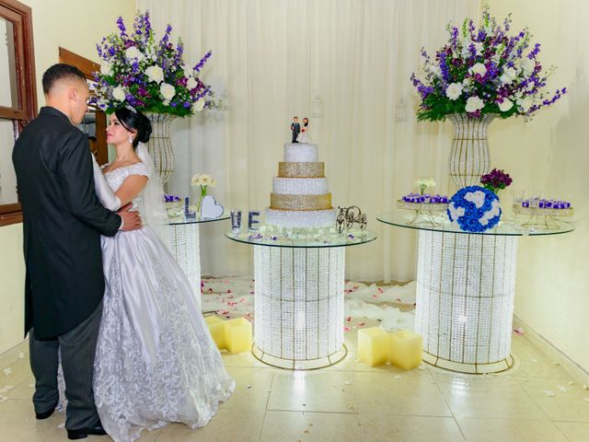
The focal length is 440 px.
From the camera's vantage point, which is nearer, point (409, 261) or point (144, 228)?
point (144, 228)

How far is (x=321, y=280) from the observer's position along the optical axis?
330 cm

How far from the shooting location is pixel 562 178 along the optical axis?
3.48m

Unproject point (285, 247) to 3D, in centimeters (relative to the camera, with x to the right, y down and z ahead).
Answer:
(-6, 18, 298)

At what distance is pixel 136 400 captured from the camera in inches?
100

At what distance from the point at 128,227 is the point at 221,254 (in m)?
3.20

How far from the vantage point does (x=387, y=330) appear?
4086mm

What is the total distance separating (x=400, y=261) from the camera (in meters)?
5.61

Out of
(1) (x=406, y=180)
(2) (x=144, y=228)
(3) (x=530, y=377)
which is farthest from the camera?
(1) (x=406, y=180)

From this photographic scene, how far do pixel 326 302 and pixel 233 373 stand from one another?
87cm

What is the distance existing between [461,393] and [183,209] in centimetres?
270

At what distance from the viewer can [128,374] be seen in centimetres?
250

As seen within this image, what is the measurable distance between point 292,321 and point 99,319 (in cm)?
137

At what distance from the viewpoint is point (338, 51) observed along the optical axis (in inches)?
209

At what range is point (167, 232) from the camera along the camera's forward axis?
9.86 feet

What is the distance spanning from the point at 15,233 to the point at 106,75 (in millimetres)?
1430

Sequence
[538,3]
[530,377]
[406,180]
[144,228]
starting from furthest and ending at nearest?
[406,180], [538,3], [530,377], [144,228]

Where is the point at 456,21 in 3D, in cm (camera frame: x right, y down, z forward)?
(191, -234, 521)

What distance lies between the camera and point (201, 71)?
212 inches

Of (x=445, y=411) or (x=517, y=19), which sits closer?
(x=445, y=411)

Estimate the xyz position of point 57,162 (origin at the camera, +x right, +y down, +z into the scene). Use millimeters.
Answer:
(-1199, -296, 2238)

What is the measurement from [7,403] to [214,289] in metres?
2.61
